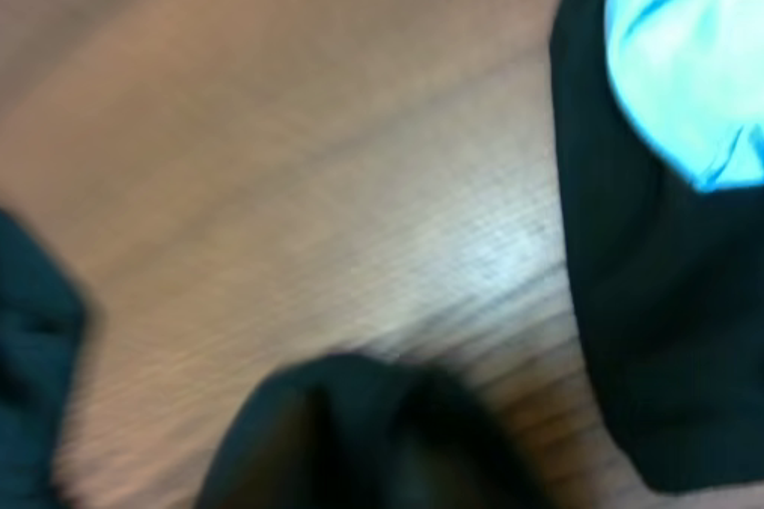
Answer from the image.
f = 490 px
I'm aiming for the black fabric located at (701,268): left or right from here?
Right
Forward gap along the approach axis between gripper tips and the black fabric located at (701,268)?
About 2.7 in
